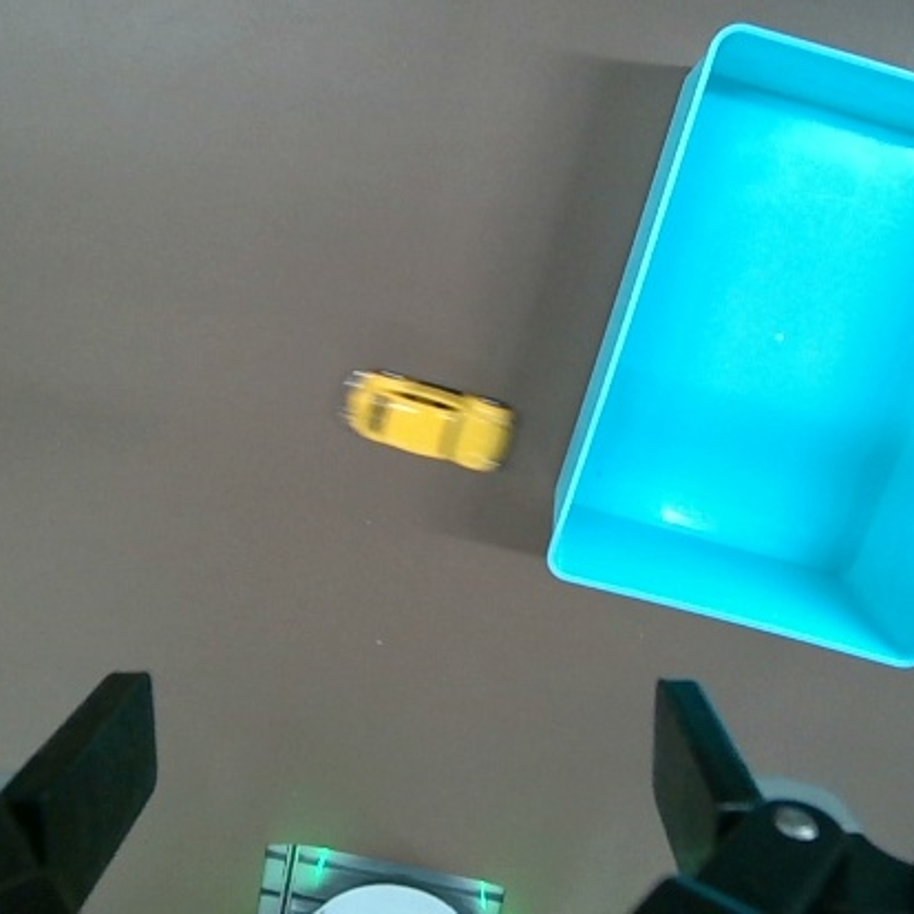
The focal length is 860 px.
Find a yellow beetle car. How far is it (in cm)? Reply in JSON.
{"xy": [427, 418], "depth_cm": 55.7}
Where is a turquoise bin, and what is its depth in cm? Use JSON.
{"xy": [873, 252], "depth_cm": 55.1}
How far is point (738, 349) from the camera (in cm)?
57.0
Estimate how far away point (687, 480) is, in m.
0.595
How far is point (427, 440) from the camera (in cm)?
56.1
